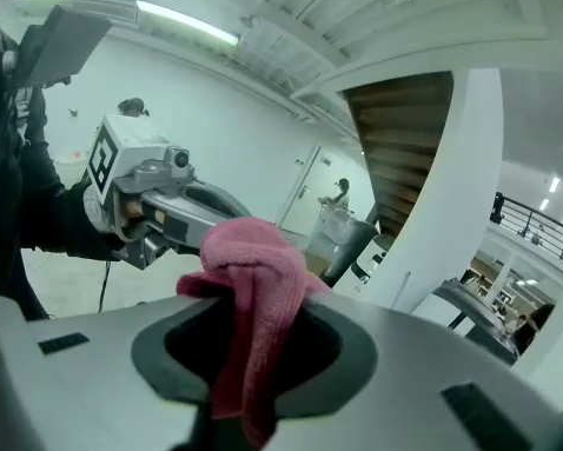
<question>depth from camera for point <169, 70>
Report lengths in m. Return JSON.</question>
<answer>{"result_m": 1.84}</answer>
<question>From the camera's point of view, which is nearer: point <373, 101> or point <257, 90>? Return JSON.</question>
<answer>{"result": "point <373, 101>"}</answer>
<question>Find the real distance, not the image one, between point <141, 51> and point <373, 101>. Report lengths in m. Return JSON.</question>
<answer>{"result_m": 3.54}</answer>
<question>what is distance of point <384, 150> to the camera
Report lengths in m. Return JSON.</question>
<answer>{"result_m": 2.14}</answer>
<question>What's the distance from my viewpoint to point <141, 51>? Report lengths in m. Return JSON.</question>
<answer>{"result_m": 1.48}</answer>
